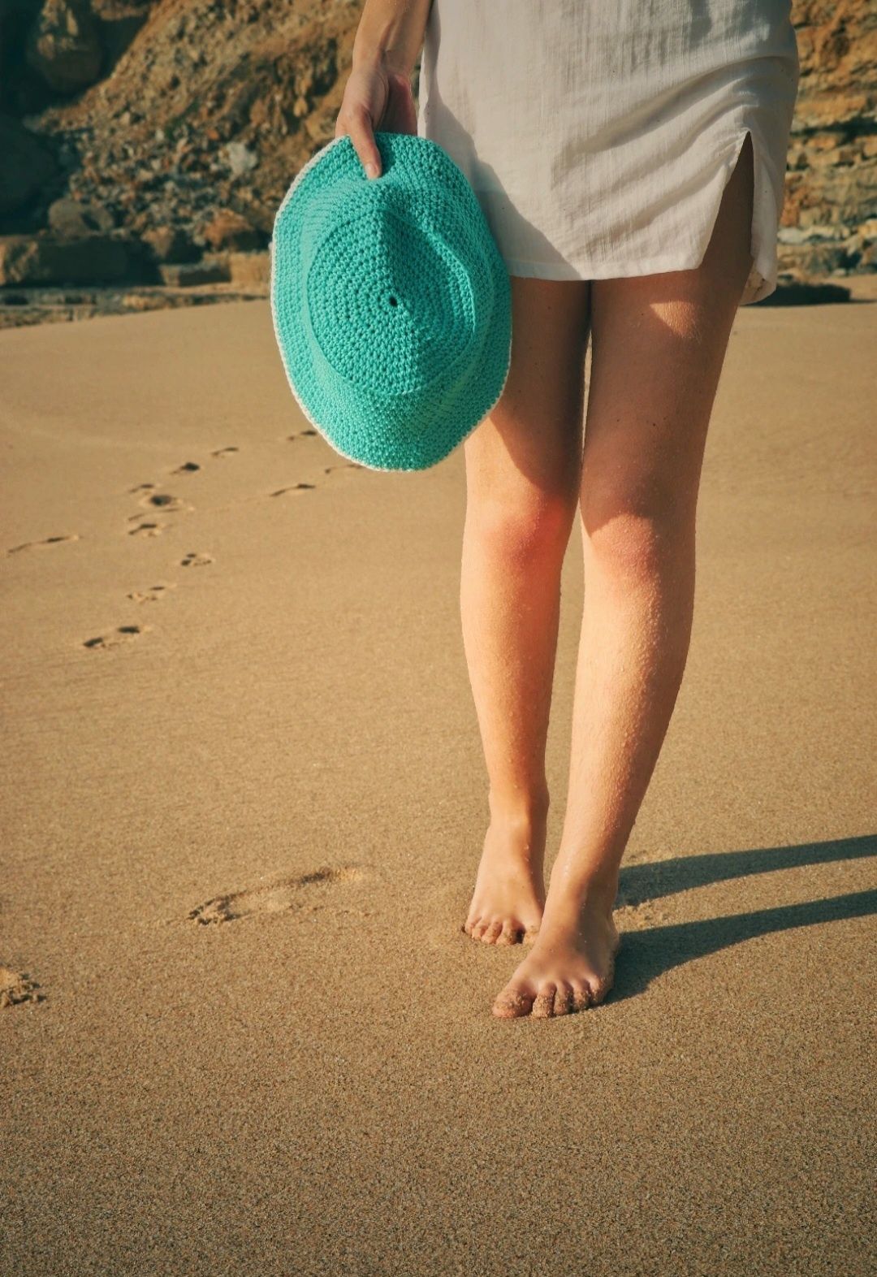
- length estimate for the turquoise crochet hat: 1 ft
